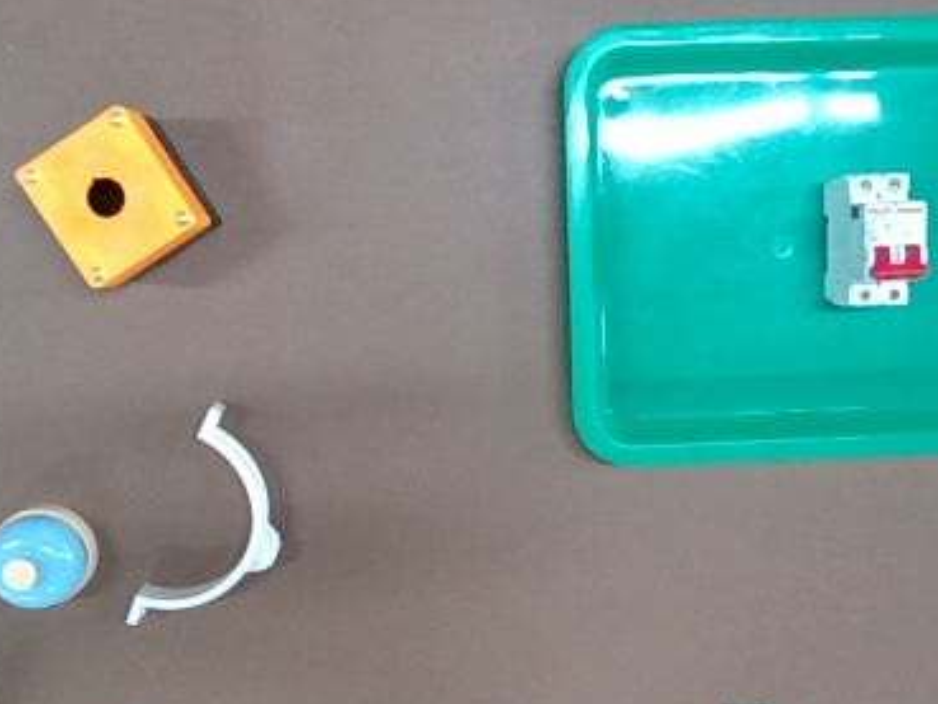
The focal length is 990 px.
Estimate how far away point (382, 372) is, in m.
0.623
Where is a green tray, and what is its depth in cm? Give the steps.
Position in the image: (707, 130)
Opposite edges: (838, 22), (852, 456)
Apparent span = √((852 − 838)² + (456 − 22)²) = 434 px
True span ≈ 26.1 cm
Distance = focal length × true span / apparent span = 990 × 26.1 / 434 = 59.5 cm
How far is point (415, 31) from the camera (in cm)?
59.5
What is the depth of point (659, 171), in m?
0.609
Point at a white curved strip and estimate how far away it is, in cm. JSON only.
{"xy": [263, 550], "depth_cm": 61.9}
